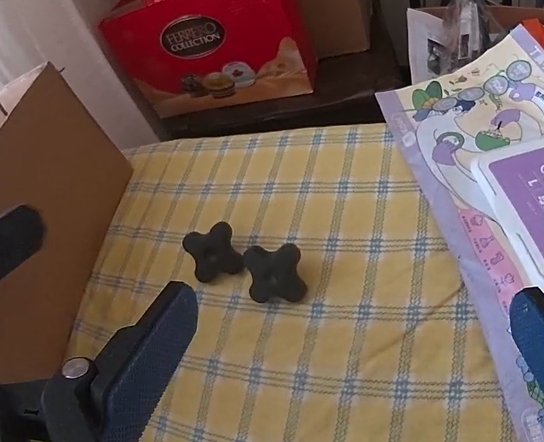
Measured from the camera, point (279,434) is 20 cm away.
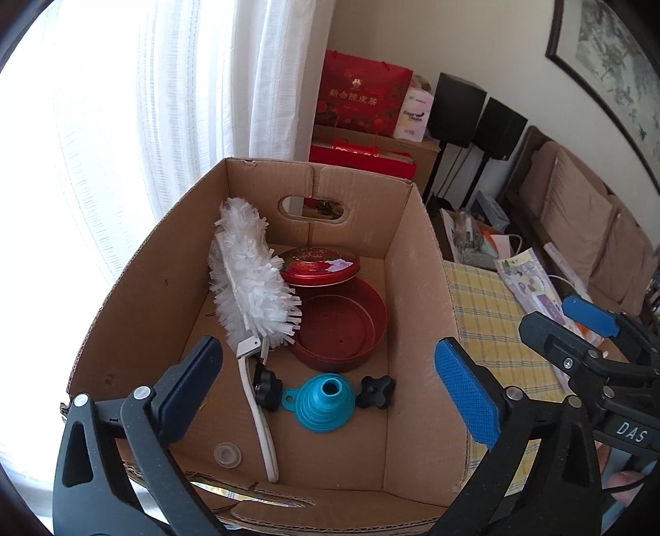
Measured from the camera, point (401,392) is 22 cm away.
